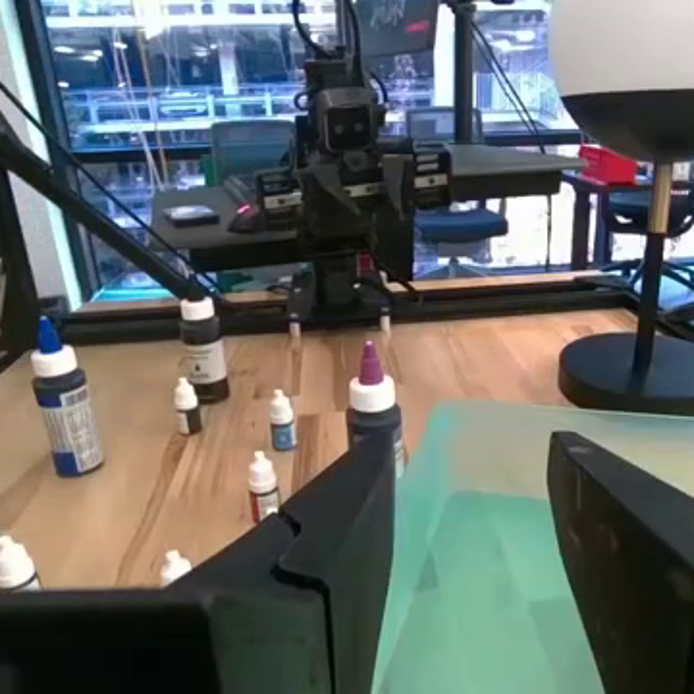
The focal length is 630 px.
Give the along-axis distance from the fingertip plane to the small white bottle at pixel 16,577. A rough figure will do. About 7in along the axis.
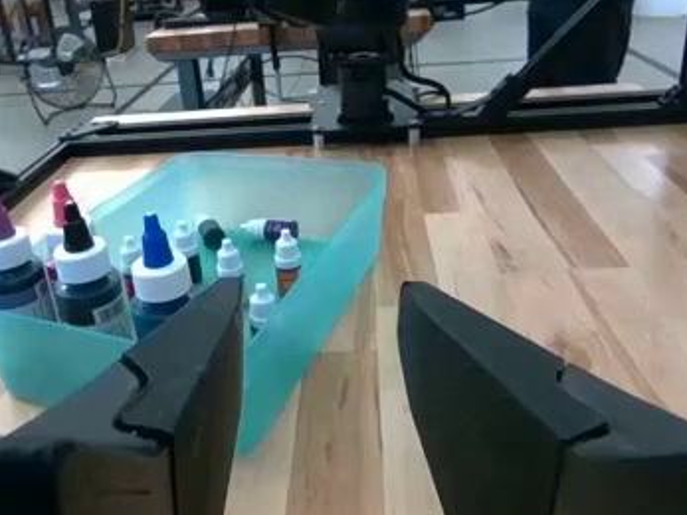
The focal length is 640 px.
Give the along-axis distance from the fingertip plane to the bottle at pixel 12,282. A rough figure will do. About 9in along the axis.
